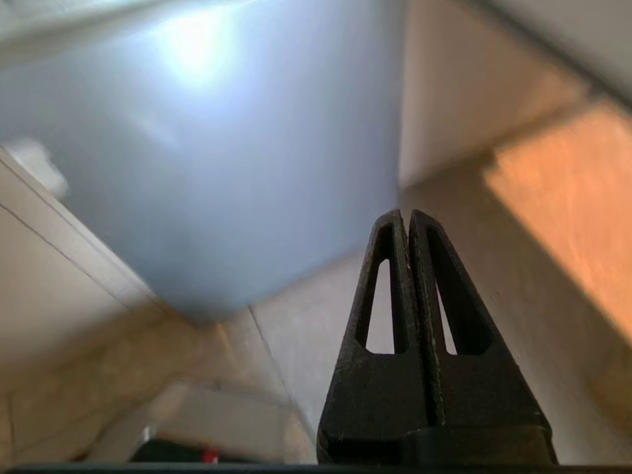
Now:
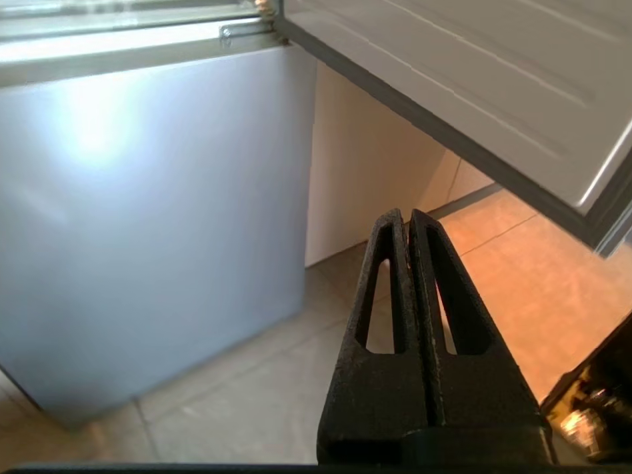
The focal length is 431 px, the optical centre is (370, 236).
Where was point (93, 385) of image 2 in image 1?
[214, 294]
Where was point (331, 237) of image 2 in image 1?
[427, 151]
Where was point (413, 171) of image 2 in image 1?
[518, 78]
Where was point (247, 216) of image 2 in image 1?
[341, 138]
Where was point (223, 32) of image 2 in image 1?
out of view
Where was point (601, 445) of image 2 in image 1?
out of view
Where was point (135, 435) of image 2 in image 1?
[251, 337]
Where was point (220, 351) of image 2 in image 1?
[319, 266]
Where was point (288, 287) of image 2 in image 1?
[382, 207]
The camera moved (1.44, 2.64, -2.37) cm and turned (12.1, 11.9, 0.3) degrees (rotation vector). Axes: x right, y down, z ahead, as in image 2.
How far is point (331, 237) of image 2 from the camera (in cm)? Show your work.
In image 1: (427, 151)
Lens distortion: small
Corrected for the turn = (427, 151) rotated by (-12.1, -11.9, -0.3) degrees = (336, 244)
Disparity in y = 244 - 237 = 7 px, too small to triangulate
Depth ≈ 120.4 cm
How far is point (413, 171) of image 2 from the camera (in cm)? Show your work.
In image 1: (518, 78)
Lens distortion: small
Corrected for the turn = (518, 78) rotated by (-12.1, -11.9, -0.3) degrees = (418, 180)
Disparity in y = 180 - 171 = 9 px, too small to triangulate
Depth ≈ 124.4 cm
